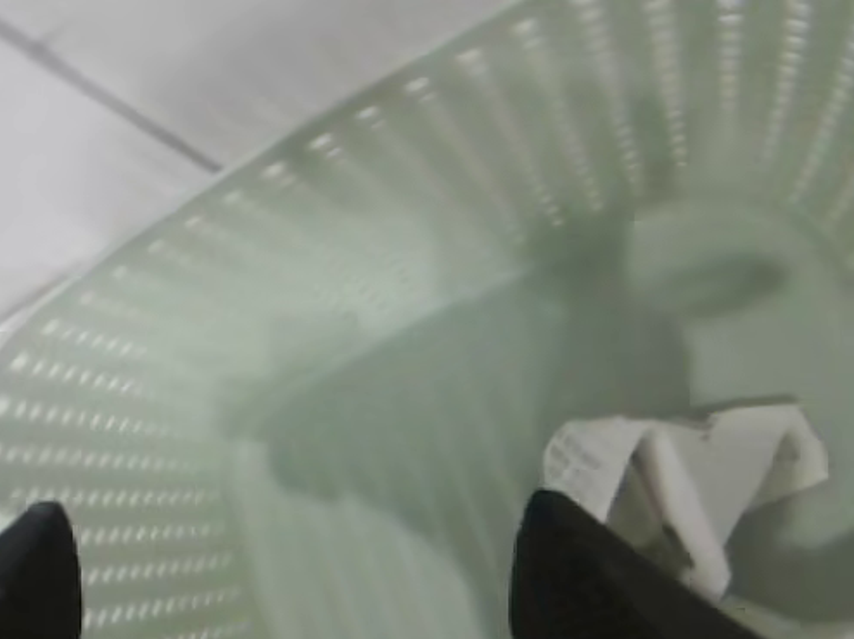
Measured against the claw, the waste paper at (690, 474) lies right.
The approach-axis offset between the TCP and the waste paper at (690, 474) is 5.3 cm.
